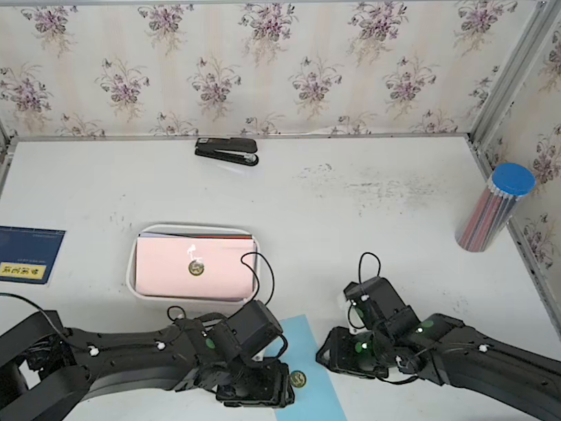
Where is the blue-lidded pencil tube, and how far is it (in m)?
(509, 182), 0.892 m
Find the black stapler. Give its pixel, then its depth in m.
(243, 150), 1.186 m
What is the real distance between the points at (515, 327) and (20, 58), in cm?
113.9
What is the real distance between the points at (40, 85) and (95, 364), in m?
0.838
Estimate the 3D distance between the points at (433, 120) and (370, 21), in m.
0.342
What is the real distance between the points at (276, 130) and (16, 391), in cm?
93.1
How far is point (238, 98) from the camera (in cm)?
119.2
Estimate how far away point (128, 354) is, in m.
0.525
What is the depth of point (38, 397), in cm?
43.9
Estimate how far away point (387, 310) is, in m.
0.698
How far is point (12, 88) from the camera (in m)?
1.152
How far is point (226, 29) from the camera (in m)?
1.057
